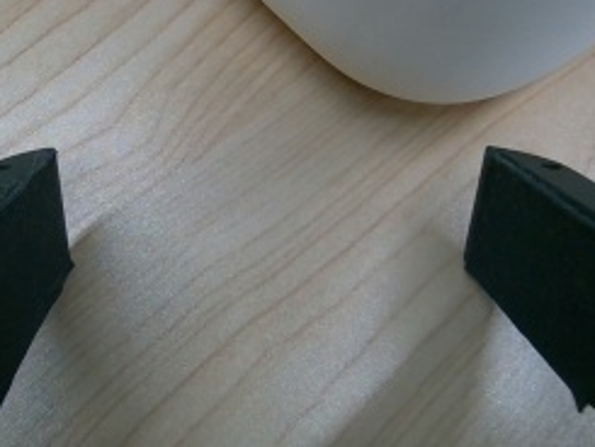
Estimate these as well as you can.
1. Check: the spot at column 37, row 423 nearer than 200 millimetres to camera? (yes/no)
yes
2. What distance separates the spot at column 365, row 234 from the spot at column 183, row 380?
47 millimetres
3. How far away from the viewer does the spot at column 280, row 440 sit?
96 millimetres
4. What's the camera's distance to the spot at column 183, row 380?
97 millimetres
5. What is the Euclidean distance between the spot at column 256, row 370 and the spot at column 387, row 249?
36 millimetres
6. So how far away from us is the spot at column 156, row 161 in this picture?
112 millimetres
